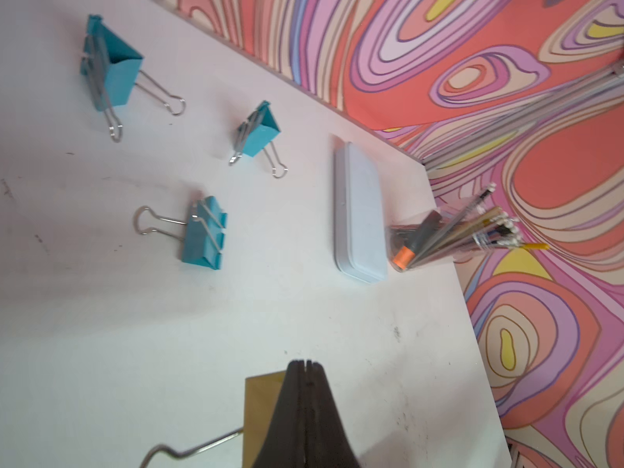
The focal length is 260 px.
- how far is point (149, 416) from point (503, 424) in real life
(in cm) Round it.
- 82 cm
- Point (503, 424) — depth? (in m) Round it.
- 0.66 m
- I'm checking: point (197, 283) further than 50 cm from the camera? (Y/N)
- N
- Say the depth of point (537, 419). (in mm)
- 640 mm
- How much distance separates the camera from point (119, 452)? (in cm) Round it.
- 15 cm
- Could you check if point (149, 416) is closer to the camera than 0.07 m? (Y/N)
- N
